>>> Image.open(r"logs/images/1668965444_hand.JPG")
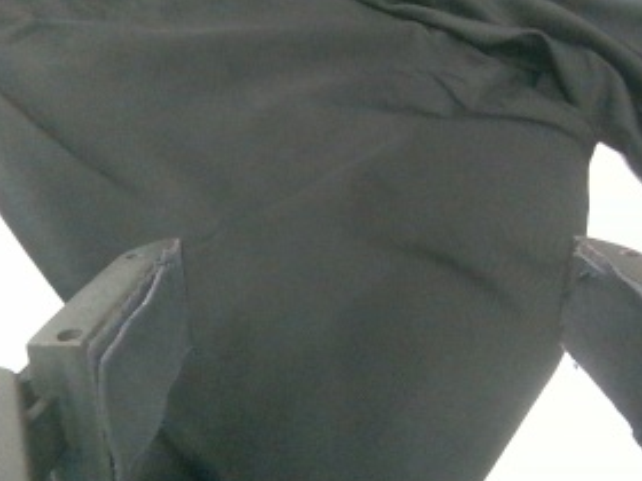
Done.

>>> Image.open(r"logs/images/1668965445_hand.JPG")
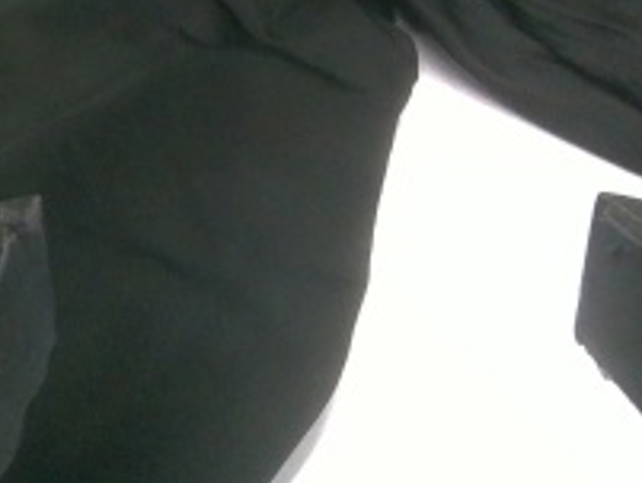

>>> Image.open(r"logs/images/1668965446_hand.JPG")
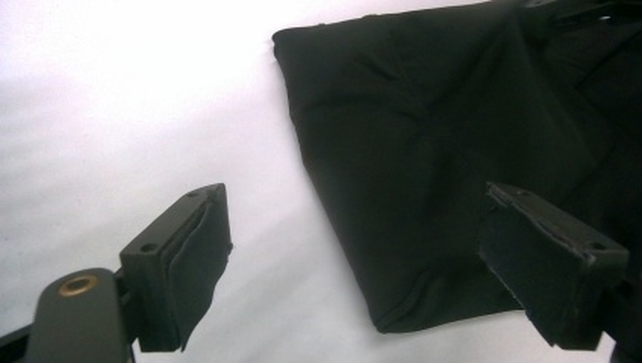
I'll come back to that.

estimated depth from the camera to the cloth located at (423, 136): 18.9 cm
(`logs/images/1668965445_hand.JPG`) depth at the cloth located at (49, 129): 15.7 cm
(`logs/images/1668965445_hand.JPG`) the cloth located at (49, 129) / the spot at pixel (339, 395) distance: 9.0 cm
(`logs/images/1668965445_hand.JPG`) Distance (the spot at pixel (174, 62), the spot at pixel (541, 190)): 10.7 cm
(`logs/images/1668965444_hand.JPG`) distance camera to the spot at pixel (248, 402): 12.2 cm
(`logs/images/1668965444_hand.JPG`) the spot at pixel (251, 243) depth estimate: 15.5 cm
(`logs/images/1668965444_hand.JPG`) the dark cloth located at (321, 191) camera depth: 16.7 cm
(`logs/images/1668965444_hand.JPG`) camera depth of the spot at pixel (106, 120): 17.4 cm
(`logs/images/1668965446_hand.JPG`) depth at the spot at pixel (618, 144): 20.4 cm
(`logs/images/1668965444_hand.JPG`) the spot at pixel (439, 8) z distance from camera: 22.6 cm
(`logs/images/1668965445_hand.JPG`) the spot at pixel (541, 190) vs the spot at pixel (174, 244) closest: the spot at pixel (174, 244)
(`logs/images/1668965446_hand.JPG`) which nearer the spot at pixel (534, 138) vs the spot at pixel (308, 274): the spot at pixel (308, 274)
